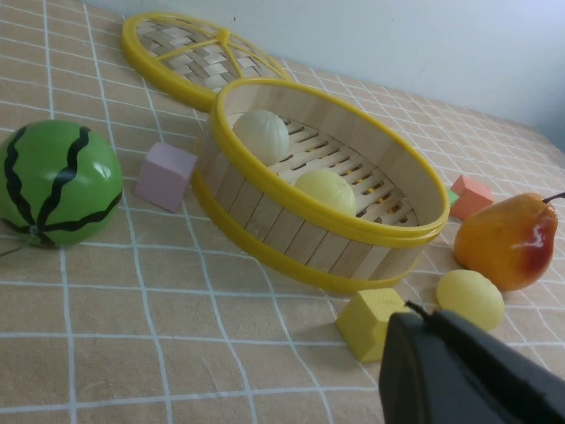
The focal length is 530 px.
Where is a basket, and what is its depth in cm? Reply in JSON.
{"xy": [346, 254], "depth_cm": 38.7}
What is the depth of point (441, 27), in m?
0.85
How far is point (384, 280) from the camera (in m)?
0.42
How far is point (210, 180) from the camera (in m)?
0.42
